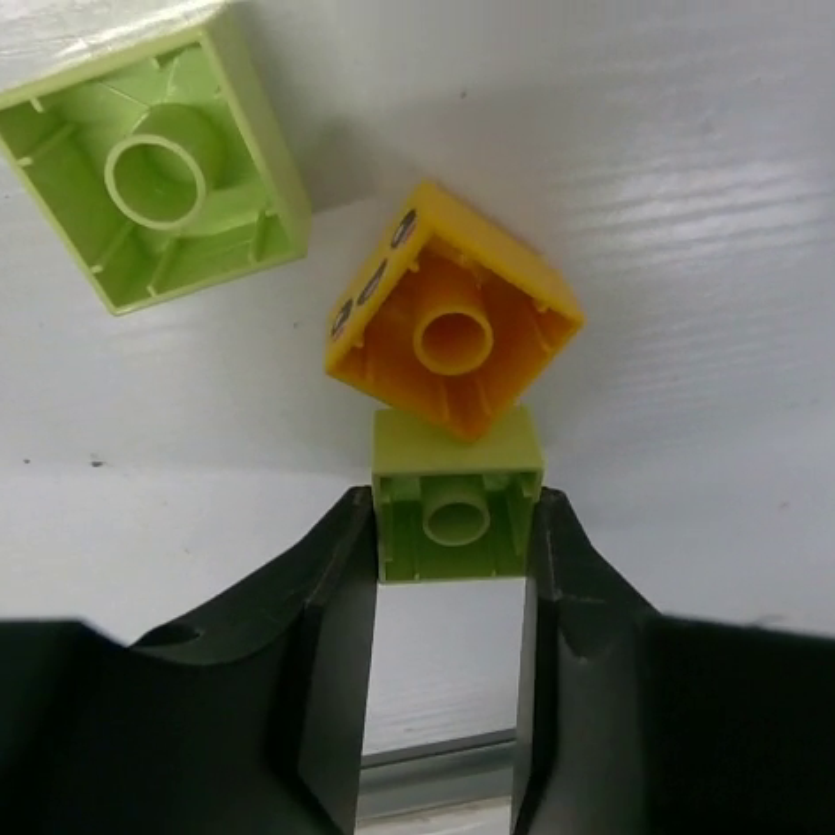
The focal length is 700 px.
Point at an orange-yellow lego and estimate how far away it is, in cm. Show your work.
Location: (453, 317)
Opposite edges: (394, 406), (512, 238)
Span in the image = √((512 − 394)² + (406 − 238)²) = 205 px
Actual span ≈ 3.6 cm
Distance from the camera = focal length × actual span / span in the image = 700 × 3.6 / 205 = 12.3 cm
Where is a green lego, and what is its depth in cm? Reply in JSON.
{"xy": [119, 158], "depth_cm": 9.1}
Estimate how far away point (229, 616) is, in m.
0.083
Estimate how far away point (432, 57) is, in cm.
10.6
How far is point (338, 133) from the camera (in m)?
0.112
